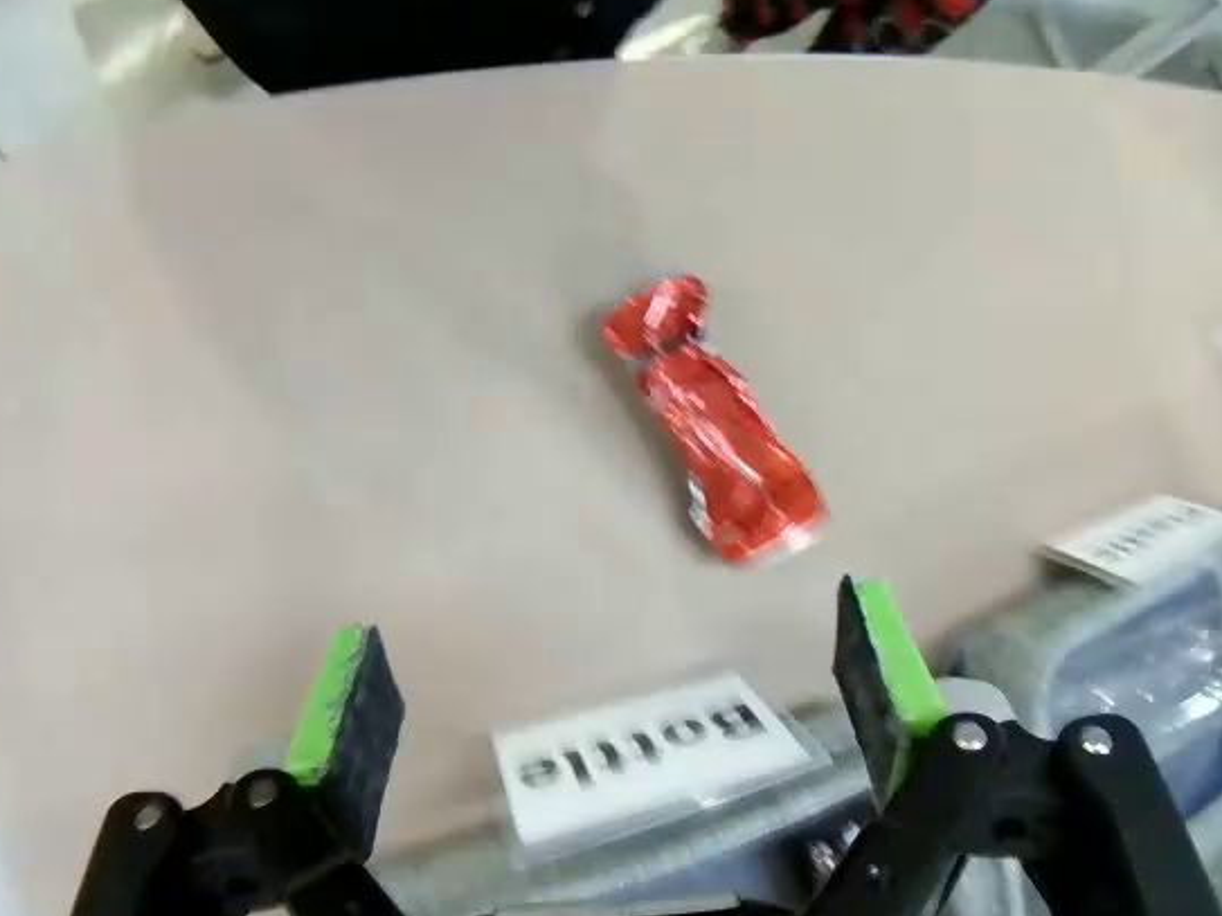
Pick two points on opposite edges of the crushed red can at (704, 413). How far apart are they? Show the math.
Real size ≈ 12.3 cm
Opposite edges: (639, 295), (783, 554)
Size in the image = √((783 − 639)² + (554 − 295)²) = 296 px
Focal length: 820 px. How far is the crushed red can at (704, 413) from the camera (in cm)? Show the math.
Distance = focal length × real size / size in the image = 820 × 12.3 / 296 = 34.1 cm
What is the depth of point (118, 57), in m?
1.147
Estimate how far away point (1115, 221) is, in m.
0.480
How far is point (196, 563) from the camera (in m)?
0.315
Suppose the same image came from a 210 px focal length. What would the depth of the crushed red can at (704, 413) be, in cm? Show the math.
Distance = focal length × real size / size in the image = 210 × 12.3 / 296 = 8.7 cm
